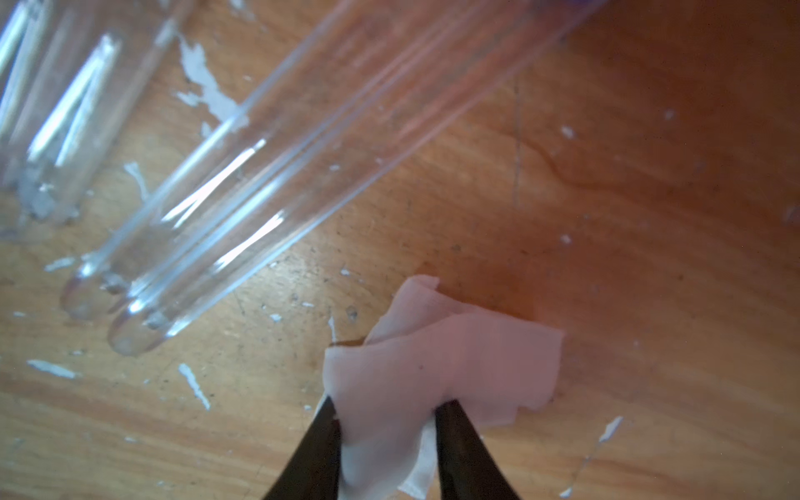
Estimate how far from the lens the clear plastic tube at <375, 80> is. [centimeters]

6.8cm

